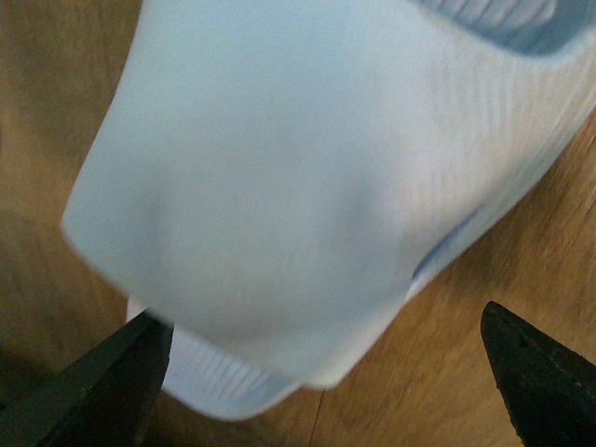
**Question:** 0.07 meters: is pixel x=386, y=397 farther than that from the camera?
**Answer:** Yes

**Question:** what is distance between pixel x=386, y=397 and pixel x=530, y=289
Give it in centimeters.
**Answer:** ~7.6 centimeters

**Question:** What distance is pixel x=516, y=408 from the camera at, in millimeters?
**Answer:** ~86 millimeters

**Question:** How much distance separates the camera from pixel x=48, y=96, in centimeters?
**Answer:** ~14.8 centimeters

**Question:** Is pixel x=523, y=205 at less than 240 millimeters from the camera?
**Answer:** Yes

